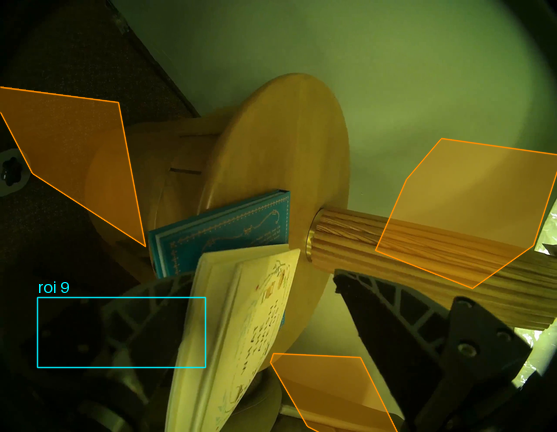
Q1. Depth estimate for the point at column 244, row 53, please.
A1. roughly 48.4 cm

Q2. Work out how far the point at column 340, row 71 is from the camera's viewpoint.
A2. roughly 43.6 cm

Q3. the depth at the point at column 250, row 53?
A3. roughly 47.9 cm

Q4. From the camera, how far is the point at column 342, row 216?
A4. roughly 35.7 cm

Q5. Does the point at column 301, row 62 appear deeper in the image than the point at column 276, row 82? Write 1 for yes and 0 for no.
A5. 1

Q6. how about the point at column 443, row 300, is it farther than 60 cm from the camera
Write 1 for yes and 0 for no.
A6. 0

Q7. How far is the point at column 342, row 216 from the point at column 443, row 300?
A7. roughly 19.3 cm

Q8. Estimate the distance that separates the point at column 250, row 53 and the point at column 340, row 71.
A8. roughly 22.4 cm

